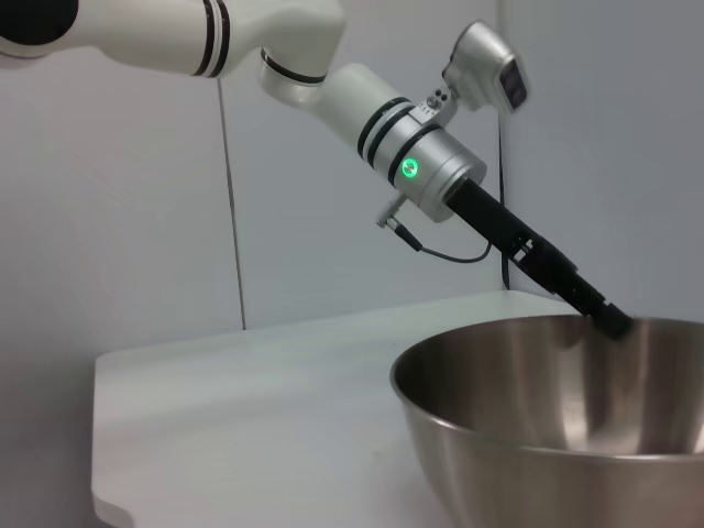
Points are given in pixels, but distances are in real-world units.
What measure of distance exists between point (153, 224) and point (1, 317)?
20.5 cm

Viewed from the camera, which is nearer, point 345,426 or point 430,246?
point 345,426

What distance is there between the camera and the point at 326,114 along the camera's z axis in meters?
0.555

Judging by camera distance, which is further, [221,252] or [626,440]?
[221,252]

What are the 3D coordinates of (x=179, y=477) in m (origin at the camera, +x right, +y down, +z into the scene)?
(-0.127, 0.151, 0.476)

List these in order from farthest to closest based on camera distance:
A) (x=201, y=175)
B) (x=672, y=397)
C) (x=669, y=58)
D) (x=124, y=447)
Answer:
(x=201, y=175)
(x=669, y=58)
(x=124, y=447)
(x=672, y=397)

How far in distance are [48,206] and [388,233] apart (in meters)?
0.446

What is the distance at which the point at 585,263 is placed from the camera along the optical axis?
876mm

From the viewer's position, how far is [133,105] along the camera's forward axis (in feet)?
2.700

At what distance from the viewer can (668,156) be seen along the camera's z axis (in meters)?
0.724

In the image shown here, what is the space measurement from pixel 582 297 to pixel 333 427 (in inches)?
8.87

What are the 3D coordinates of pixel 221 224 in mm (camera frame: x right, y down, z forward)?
(-182, -54, 878)

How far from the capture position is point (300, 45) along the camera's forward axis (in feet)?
1.699

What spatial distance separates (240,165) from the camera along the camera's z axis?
0.878 meters

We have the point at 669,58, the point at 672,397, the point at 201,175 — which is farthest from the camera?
the point at 201,175

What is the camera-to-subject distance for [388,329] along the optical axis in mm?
865

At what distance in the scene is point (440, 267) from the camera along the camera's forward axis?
100.6 cm

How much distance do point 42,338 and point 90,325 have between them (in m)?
0.056

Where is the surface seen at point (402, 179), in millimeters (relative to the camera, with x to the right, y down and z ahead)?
(34, -68, 526)

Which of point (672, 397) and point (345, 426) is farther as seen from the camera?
point (345, 426)

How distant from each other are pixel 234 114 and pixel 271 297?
24.8 centimetres

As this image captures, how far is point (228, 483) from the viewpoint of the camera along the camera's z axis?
0.464 meters

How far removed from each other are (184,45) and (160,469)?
301 mm
